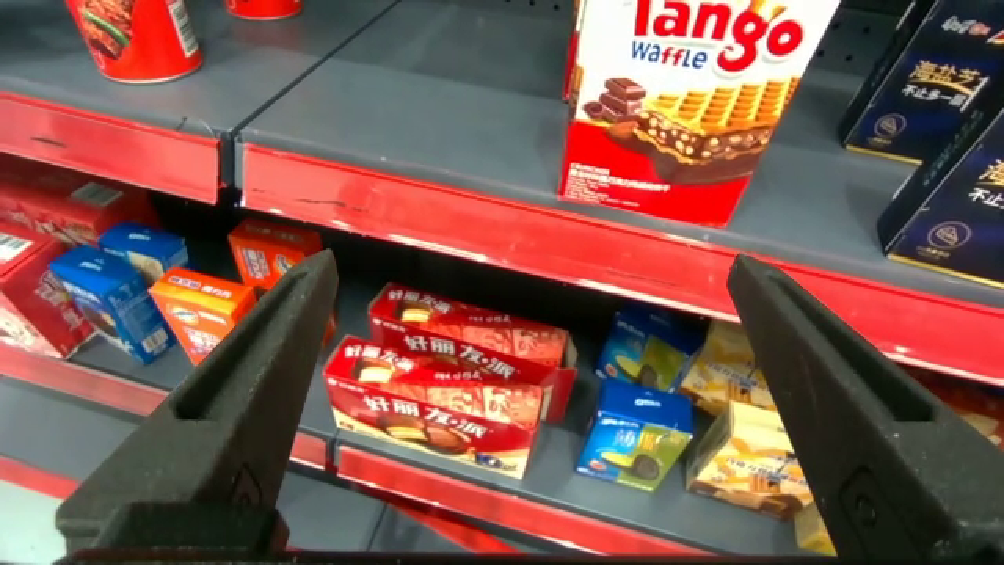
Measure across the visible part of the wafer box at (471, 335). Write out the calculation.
Actual span ~ 25.9 cm
Endpoints: (379, 293), (573, 382)
Apparent span = sqrt((573 - 379)**2 + (382 - 293)**2) = 213 px
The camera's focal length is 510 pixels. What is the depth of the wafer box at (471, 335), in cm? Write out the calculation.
Depth = focal length * actual span / apparent span = 510 * 25.9 / 213 = 62.0 cm
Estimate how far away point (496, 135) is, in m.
0.34
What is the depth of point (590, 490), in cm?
62.6
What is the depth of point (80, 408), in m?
0.95
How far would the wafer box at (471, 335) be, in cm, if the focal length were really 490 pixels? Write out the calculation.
Depth = focal length * actual span / apparent span = 490 * 25.9 / 213 = 59.6 cm
